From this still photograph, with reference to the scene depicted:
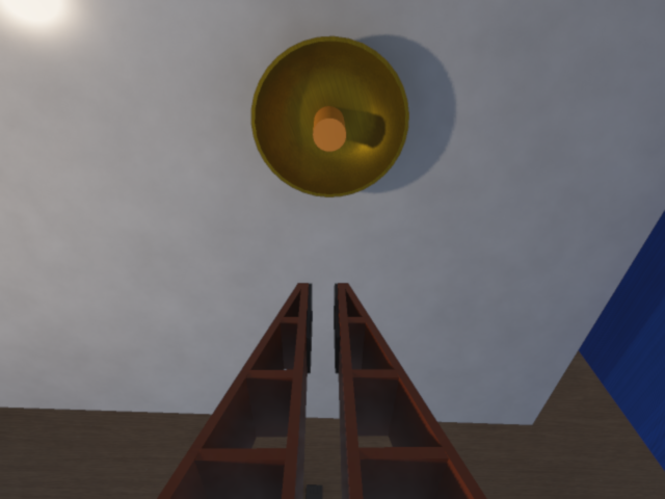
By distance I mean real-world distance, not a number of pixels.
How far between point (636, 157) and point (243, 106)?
1.162 feet

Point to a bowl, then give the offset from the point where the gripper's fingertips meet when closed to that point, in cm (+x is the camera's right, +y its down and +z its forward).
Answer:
(343,88), offset (1.2, -14.7, 18.0)

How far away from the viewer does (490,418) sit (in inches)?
22.44

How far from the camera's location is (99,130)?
13.06 inches

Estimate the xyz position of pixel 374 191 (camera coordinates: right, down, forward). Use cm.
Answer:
(4.0, -5.5, 36.7)

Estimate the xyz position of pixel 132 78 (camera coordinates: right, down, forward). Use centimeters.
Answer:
(-16.0, -13.7, 31.0)

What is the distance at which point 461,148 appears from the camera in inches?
13.60

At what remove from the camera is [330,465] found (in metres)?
2.205

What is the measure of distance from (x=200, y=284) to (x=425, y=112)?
28.8cm

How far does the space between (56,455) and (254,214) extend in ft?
8.261

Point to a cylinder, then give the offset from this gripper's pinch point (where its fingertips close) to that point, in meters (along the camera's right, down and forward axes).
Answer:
[329, 129], offset (0.001, -0.108, 0.160)

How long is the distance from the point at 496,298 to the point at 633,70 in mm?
246

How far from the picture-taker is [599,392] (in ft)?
6.173

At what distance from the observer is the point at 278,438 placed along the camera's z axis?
2.049 metres

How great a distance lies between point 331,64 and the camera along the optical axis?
0.299 metres

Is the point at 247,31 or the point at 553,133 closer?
the point at 247,31

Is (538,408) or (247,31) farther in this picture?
(538,408)

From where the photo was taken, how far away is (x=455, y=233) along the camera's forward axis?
1.293 ft

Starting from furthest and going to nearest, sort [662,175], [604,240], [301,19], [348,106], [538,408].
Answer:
1. [538,408]
2. [604,240]
3. [662,175]
4. [348,106]
5. [301,19]
